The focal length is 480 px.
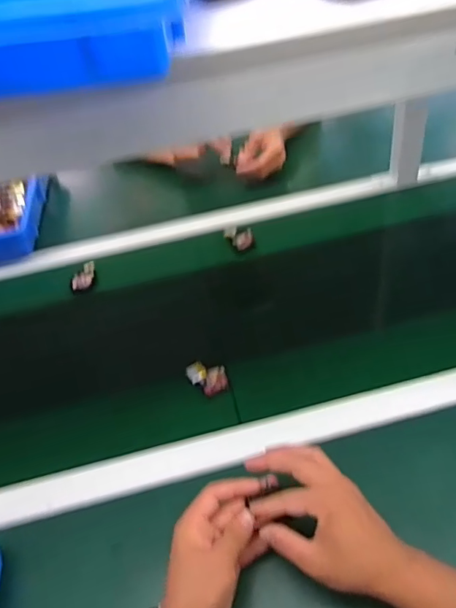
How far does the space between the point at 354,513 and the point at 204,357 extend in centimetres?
55.8

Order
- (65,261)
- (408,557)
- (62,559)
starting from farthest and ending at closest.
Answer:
(65,261) → (62,559) → (408,557)

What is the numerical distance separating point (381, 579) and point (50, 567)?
0.33 m

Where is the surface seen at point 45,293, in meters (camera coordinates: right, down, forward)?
(-0.285, -0.017, 0.781)

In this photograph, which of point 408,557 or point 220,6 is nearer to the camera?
point 220,6

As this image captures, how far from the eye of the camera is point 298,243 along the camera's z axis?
868 millimetres

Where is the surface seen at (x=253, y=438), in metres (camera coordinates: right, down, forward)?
(0.036, 0.179, 0.647)

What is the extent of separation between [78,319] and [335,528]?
0.54 m

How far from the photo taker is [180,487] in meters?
0.56

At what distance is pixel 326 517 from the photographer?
0.40 meters

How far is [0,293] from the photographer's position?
77.6cm

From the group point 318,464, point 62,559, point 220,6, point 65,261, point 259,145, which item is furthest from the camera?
point 259,145

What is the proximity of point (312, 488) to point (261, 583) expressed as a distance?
105 millimetres

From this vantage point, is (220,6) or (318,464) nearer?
(220,6)

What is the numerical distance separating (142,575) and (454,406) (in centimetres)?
38.8

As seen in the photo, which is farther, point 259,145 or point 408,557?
point 259,145

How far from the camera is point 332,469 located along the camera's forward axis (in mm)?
435

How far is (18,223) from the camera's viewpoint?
0.84 metres

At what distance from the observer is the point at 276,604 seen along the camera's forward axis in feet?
1.43

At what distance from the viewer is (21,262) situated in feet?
2.80

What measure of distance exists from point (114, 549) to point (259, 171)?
0.64 metres

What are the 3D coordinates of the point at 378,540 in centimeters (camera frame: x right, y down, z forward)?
(12.3, 19.3, 39.1)

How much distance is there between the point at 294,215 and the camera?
33.44 inches
